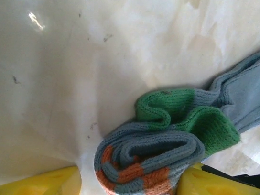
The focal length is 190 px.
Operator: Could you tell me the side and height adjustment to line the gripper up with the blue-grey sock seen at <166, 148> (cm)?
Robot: right by 1.8, up by 1.8
